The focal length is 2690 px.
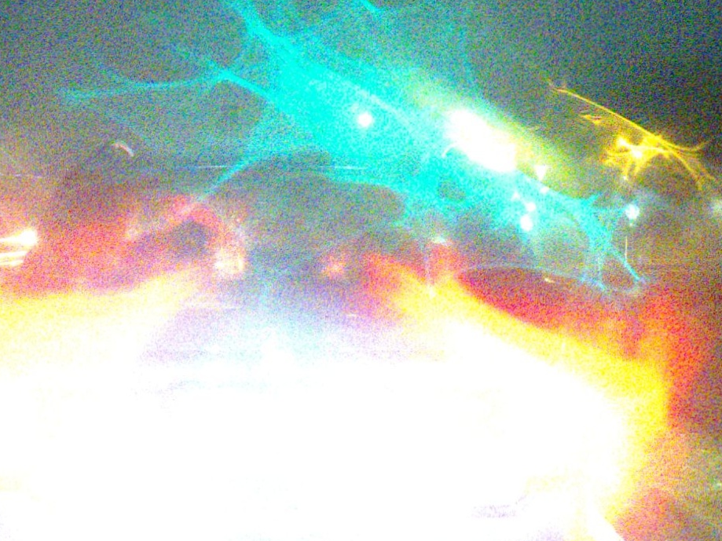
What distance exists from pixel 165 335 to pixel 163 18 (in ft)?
2.78

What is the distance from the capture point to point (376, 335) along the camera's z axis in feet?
23.9

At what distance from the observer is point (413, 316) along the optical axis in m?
7.32

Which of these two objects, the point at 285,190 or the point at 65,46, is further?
the point at 285,190

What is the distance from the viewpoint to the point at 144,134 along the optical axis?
23.8ft

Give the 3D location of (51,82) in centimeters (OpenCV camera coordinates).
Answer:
(-85, -51, 739)

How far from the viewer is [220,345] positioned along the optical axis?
728 centimetres

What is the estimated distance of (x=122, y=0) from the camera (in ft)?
24.0

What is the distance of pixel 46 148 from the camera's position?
7.30 metres

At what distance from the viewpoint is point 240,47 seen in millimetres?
7244

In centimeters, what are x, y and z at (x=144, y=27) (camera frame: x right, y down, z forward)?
(-58, -64, 718)

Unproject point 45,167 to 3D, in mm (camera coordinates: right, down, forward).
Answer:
(-865, -281, 7388)

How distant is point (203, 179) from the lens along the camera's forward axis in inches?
295

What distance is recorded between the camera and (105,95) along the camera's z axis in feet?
23.8

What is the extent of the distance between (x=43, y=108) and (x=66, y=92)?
23cm

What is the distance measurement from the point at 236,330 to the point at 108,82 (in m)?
0.76

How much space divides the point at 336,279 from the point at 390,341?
222 millimetres

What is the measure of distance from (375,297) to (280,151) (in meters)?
0.51

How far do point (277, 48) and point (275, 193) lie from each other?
0.44 m
